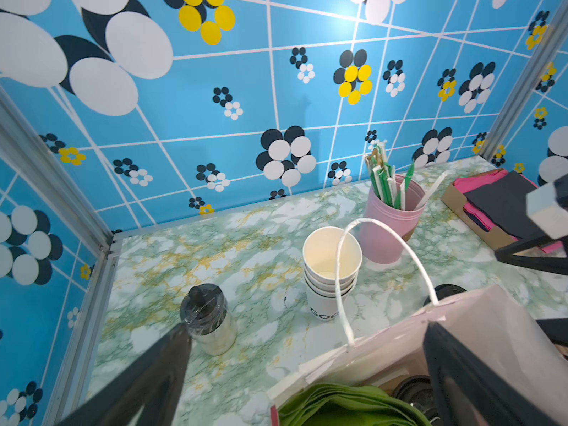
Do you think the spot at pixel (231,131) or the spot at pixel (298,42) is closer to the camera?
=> spot at pixel (298,42)
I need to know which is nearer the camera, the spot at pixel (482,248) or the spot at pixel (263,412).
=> spot at pixel (263,412)
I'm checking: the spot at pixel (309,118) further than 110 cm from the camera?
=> no
